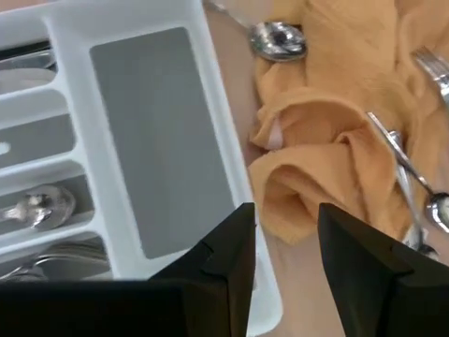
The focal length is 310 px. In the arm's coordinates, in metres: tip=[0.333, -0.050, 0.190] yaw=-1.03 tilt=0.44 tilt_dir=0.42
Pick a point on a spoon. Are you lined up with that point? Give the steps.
Spoon: pixel (447, 212)
Where the gripper would land: (260, 204)
Offset right in the image ≈ 0.193 m
Offset up in the image ≈ -0.010 m
Image right, in the arm's axes = (cos(yaw), sin(yaw)) = (cos(-1.03), sin(-1.03)) = (0.515, -0.857)
Image up, in the arm's axes = (-sin(yaw), cos(yaw)) = (0.857, 0.515)
Move = offset right × image right + offset up × image up = 0.193 × (0.515, -0.857) + (-0.010) × (0.857, 0.515) = (0.091, -0.171) m
Goal = tip + move = (0.333, -0.050) + (0.091, -0.171) = (0.424, -0.221) m
Length of the move = √(0.091² + (-0.171)²) = 0.194 m
Lined up (within 0.02 m)? 0.194 ≥ 0.02, so no
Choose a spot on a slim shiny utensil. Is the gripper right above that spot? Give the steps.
Slim shiny utensil: pixel (44, 209)
Where the gripper would land: (260, 204)
Offset right in the image ≈ -0.185 m
Offset up in the image ≈ -0.005 m
Image right, in the arm's axes = (cos(yaw), sin(yaw)) = (cos(-1.03), sin(-1.03)) = (0.515, -0.857)
Image up, in the arm's axes = (-sin(yaw), cos(yaw)) = (0.857, 0.515)
Move = offset right × image right + offset up × image up = -0.185 × (0.515, -0.857) + (-0.005) × (0.857, 0.515) = (-0.100, 0.156) m
Goal = tip + move = (0.333, -0.050) + (-0.100, 0.156) = (0.233, 0.106) m
Length of the move = √((-0.100)² + 0.156²) = 0.185 m
Lined up (within 0.02 m)? 0.185 ≥ 0.02, so no
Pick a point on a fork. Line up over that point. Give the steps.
Fork: pixel (439, 68)
Where the gripper would land: (260, 204)
Offset right in the image ≈ 0.181 m
Offset up in the image ≈ 0.132 m
Image right, in the arm's axes = (cos(yaw), sin(yaw)) = (cos(-1.03), sin(-1.03)) = (0.515, -0.857)
Image up, in the arm's axes = (-sin(yaw), cos(yaw)) = (0.857, 0.515)
Move = offset right × image right + offset up × image up = 0.181 × (0.515, -0.857) + 0.132 × (0.857, 0.515) = (0.206, -0.087) m
Goal = tip + move = (0.333, -0.050) + (0.206, -0.087) = (0.539, -0.137) m
Length of the move = √(0.206² + (-0.087)²) = 0.224 m
Already lined up (within 0.02 m)? 0.224 ≥ 0.02, so no
